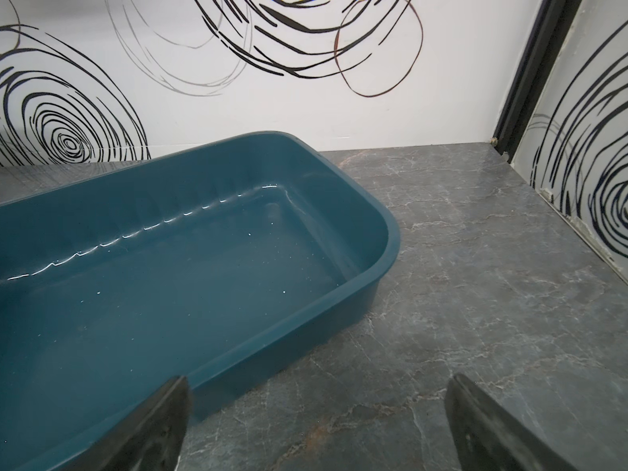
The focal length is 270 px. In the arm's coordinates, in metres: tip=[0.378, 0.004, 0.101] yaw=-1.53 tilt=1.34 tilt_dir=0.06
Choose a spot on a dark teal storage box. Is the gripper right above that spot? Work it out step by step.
Dark teal storage box: pixel (196, 264)
Going straight down, the gripper lands at: (329, 462)
Error right in the image ~ -0.127 m
Error up in the image ~ 0.145 m
Image right, in the arm's axes = (cos(yaw), sin(yaw)) = (cos(-1.53), sin(-1.53)) = (0.041, -0.999)
Image up, in the arm's axes = (-sin(yaw), cos(yaw)) = (0.999, 0.041)
Move = error right * image right + error up * image up = -0.127 * (0.041, -0.999) + 0.145 * (0.999, 0.041) = (0.140, 0.133) m
New position = tip + move = (0.378, 0.004) + (0.140, 0.133) = (0.518, 0.137) m
Length of the move = sqrt(0.140**2 + 0.133**2) = 0.193 m
Lined up (within 0.02 m)? 0.193 >= 0.02, so no
